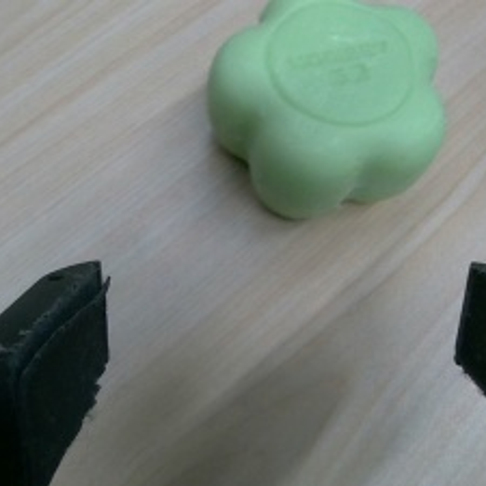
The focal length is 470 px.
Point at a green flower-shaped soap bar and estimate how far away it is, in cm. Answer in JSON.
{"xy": [327, 104], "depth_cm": 11.5}
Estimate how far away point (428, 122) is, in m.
0.116
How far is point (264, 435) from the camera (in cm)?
12.5
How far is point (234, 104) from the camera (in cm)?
12.0
